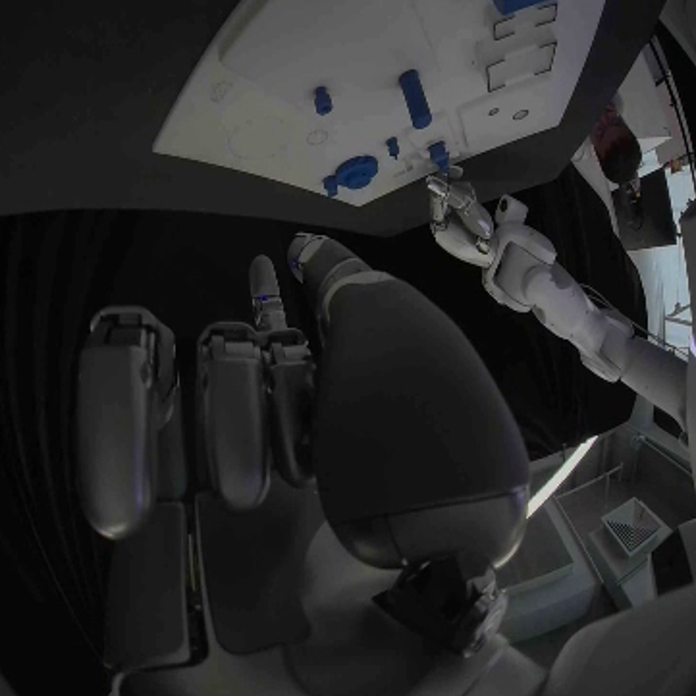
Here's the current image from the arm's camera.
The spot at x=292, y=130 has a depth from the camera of 20.7 centimetres.
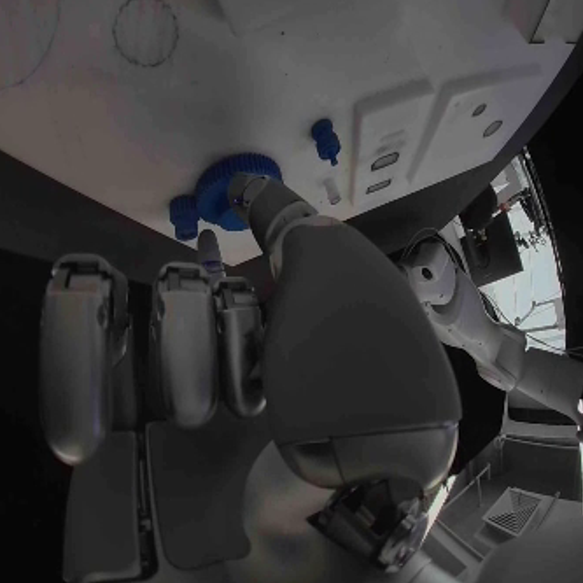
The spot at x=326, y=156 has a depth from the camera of 12.5 centimetres.
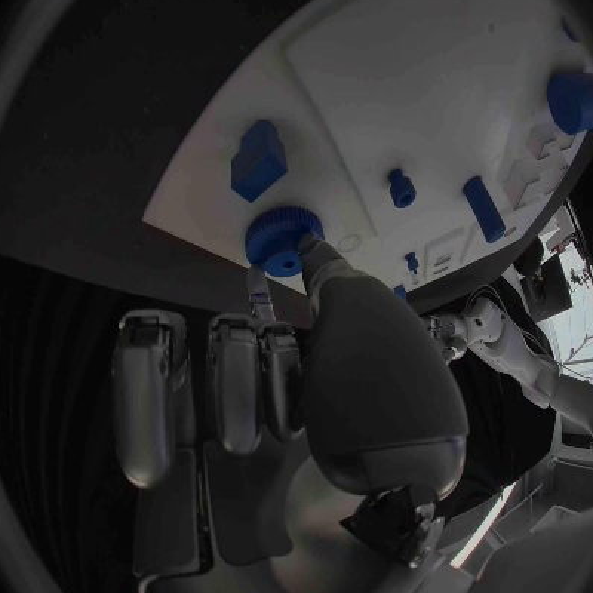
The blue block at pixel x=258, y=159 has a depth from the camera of 6.7 centimetres.
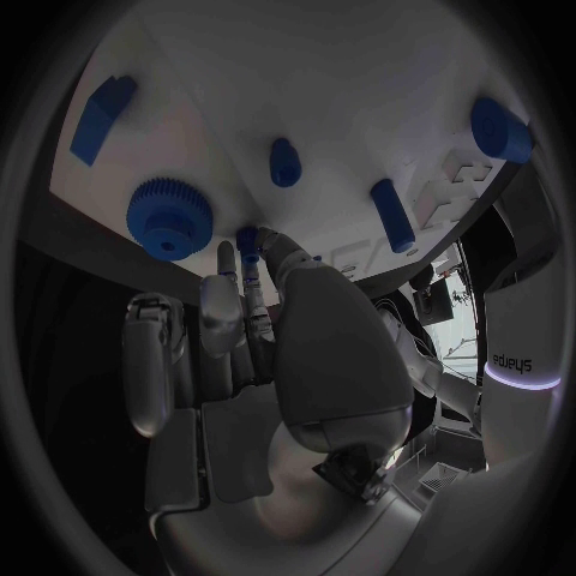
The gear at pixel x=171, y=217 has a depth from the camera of 7.8 centimetres.
